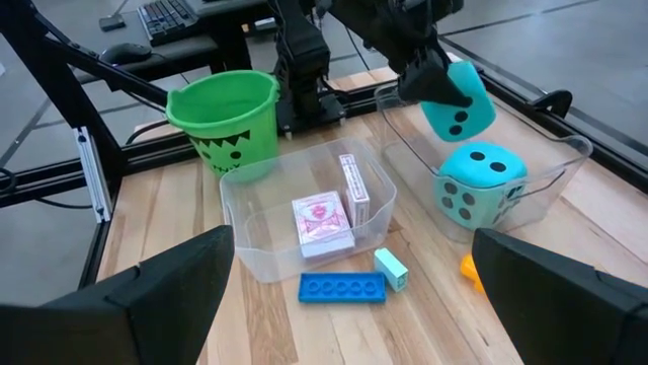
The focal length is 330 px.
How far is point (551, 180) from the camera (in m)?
0.372
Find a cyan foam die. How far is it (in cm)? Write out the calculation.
Position in the image: (482, 165)
Edge pixels: (453, 219), (505, 149)
Span in pixels = √((505 - 453)² + (219 - 149)²) = 87 px
True span ≈ 10.7 cm
Depth = focal length × true span / span in pixels = 330 × 10.7 / 87 = 40.6 cm
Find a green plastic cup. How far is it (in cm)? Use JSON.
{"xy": [221, 110], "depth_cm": 56.5}
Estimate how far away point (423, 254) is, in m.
0.406
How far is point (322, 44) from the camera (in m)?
0.541
